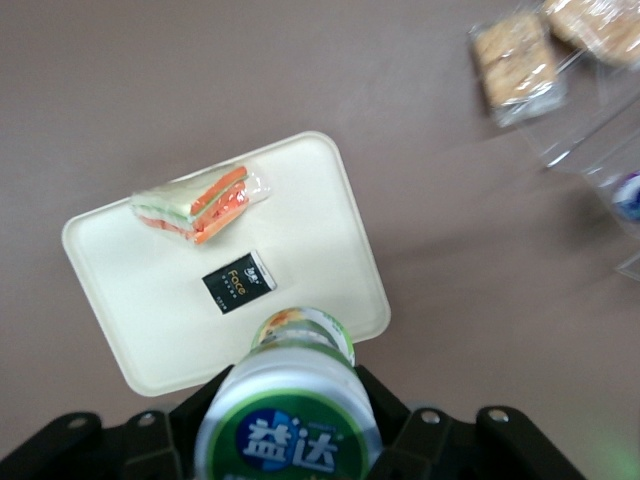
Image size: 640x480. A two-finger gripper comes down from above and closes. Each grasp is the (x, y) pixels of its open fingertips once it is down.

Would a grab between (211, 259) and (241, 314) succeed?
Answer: Yes

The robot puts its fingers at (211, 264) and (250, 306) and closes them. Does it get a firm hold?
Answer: Yes

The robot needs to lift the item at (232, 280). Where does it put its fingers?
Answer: [[213, 262], [275, 296]]

